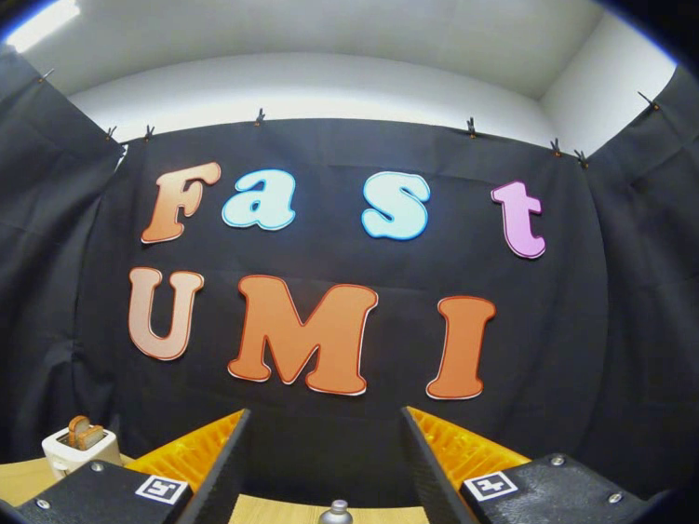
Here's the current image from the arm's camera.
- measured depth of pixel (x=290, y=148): 90.0 centimetres
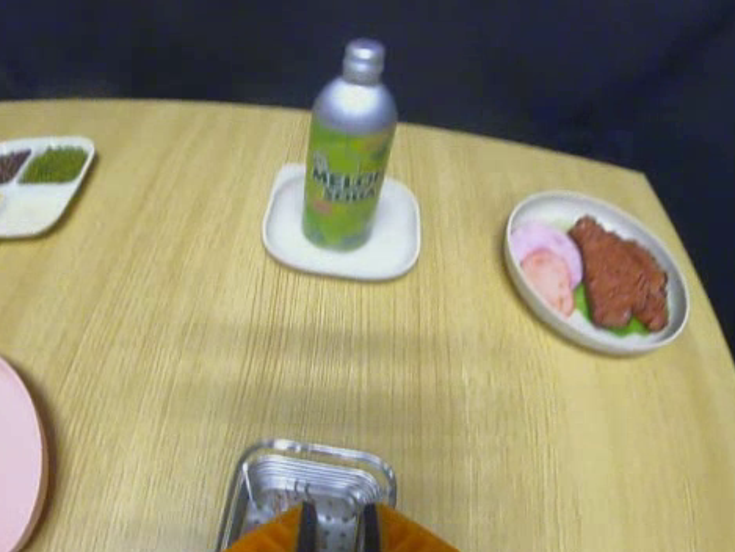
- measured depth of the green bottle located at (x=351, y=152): 35.0 centimetres
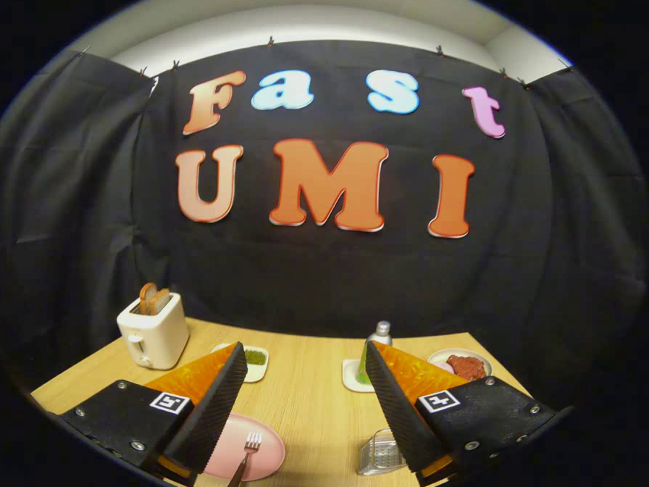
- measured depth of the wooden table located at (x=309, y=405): 38.5 centimetres
